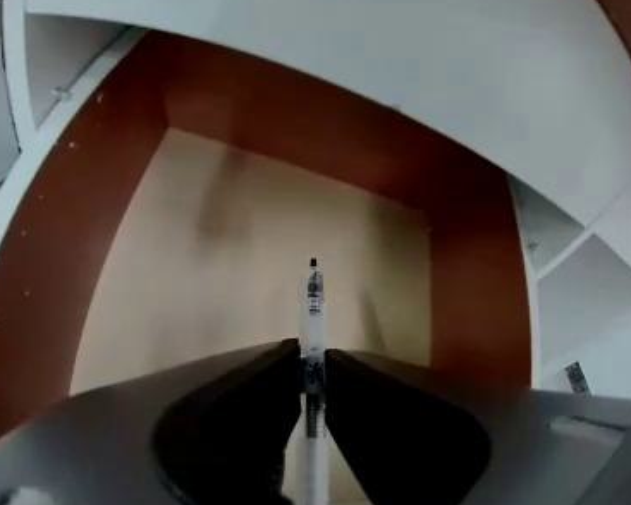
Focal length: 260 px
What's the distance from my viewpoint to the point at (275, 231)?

That's 20.5 cm.

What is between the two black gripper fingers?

A slim, pen-like object with a clear or white body is between the fingers.

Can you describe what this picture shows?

A gripper with black fingers holds a slim, pen-like object in front of a compartment with reddish-brown sides and a beige surface, surrounded by white panels.

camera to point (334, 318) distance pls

Looks like 20.2 cm.

